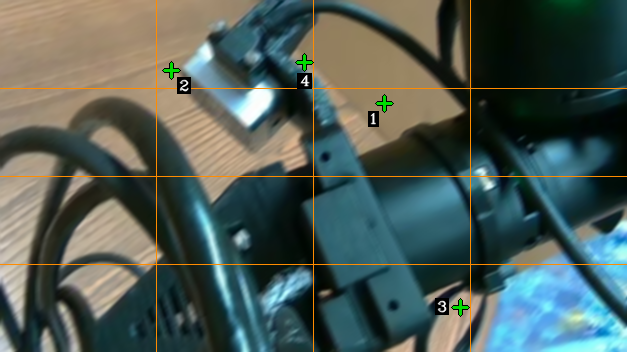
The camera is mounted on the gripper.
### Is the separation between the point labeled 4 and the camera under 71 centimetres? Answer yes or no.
No.

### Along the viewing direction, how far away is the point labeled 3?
82.6 centimetres.

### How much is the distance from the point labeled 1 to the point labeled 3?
37.1 centimetres.

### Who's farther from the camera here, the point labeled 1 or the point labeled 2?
The point labeled 1.

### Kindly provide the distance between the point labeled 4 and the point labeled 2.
31.7 centimetres.

